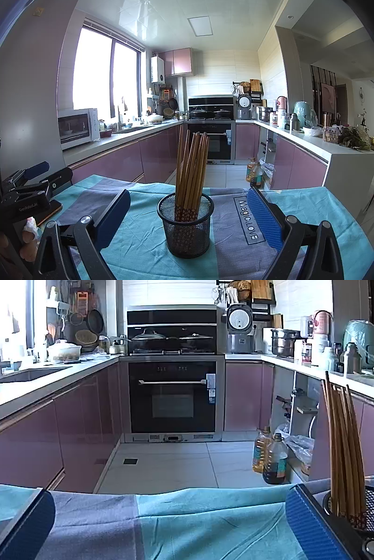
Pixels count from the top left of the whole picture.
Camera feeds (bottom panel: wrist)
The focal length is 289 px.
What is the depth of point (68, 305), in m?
2.30
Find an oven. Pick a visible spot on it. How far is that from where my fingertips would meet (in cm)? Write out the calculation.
Where the fingertips would meet: at (168, 483), depth ~ 13.1 cm
Oven: at (174, 397), depth ~ 246.8 cm
Ahead = object depth - fingertip depth = 246.8 - 13.1 = 233.7 cm
Right of the fingertips ~ 4.3 cm
Down from the fingertips ~ -12.6 cm
Distance = sqrt(ahead**2 + right**2 + down**2) = sqrt(233.7**2 + 4.3**2 + (-12.6)**2) = 234.1 cm
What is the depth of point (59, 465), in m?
1.11
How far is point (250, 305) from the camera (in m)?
2.71
